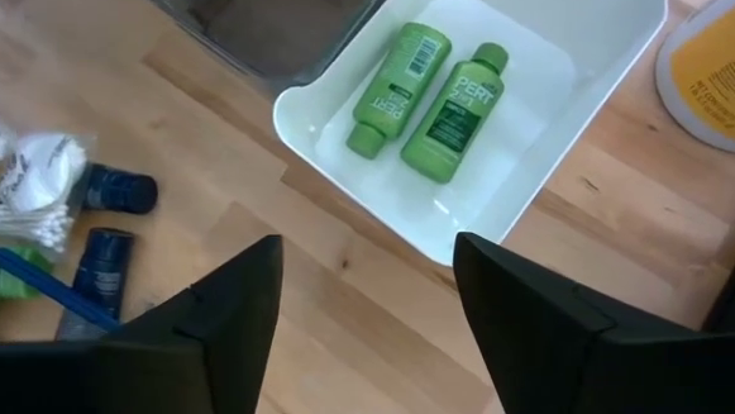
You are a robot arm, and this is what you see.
The camera is separated from the white tray at pixel (626, 18) by 23.6 centimetres.
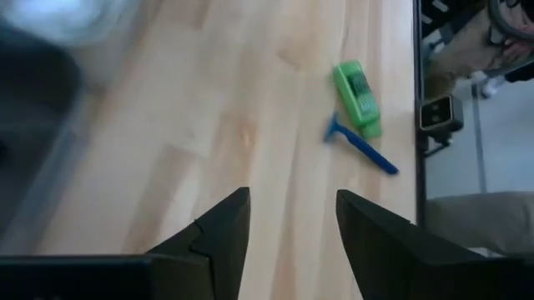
The camera is separated from the green tube at pixel (357, 98) by 32.6 centimetres.
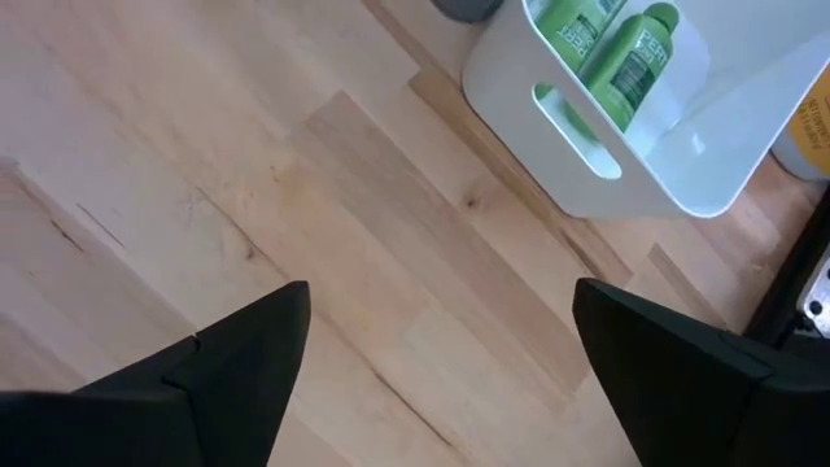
The camera is separated from the white tray at pixel (726, 155) by 20.8 centimetres.
